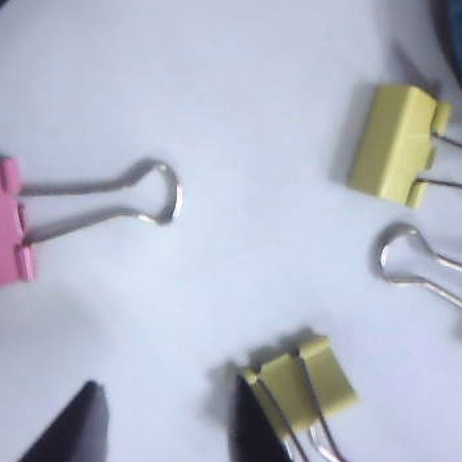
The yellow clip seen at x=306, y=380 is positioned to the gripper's right.
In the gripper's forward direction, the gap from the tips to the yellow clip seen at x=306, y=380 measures 1 inch.
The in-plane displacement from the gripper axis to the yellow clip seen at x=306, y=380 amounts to 2.6 cm right and 2.8 cm down.
